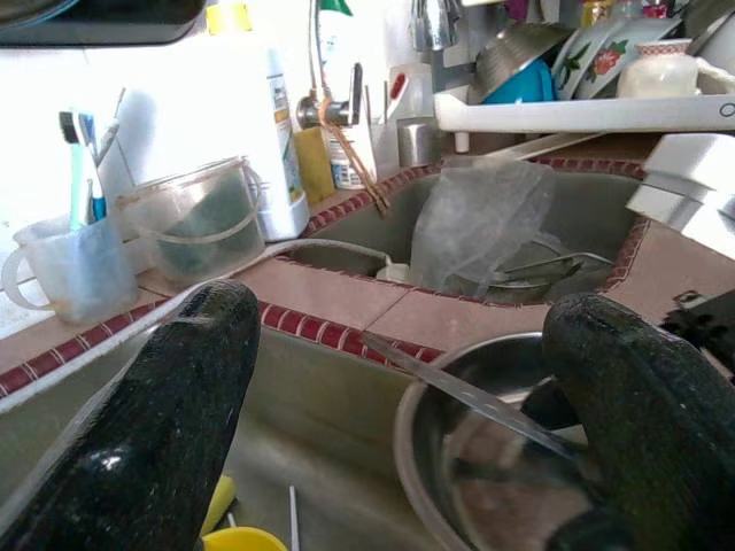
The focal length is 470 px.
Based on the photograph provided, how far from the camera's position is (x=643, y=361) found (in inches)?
2.81

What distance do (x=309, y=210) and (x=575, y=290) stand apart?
346 mm

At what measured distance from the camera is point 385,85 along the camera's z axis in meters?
0.684

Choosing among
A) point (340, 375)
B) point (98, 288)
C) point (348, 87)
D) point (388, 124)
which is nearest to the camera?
point (340, 375)

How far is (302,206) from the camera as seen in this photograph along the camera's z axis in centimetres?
51.6

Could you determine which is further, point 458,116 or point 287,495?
point 458,116

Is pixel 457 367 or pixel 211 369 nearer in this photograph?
pixel 211 369

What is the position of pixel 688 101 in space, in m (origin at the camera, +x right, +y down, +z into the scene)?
(0.382, -0.206, 0.552)

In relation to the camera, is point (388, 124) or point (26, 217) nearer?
point (26, 217)

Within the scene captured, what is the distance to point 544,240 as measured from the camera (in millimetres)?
672

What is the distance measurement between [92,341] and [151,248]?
8.7 centimetres

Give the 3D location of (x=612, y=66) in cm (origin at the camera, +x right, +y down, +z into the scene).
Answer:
(34.5, -29.5, 65.5)

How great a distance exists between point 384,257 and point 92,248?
0.374 m

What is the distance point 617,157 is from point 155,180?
0.589m

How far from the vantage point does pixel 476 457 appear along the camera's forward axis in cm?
22.4

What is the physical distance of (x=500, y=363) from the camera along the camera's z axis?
0.249 meters

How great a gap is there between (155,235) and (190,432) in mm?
351

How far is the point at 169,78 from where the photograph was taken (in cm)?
46.4

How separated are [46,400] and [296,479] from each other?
19.8 cm

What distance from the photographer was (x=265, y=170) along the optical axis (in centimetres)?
46.9

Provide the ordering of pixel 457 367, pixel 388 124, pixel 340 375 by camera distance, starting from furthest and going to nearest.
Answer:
pixel 388 124, pixel 340 375, pixel 457 367

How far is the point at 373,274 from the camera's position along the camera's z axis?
2.121ft

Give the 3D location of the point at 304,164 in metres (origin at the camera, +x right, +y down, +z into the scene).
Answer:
(-0.085, -0.139, 0.593)
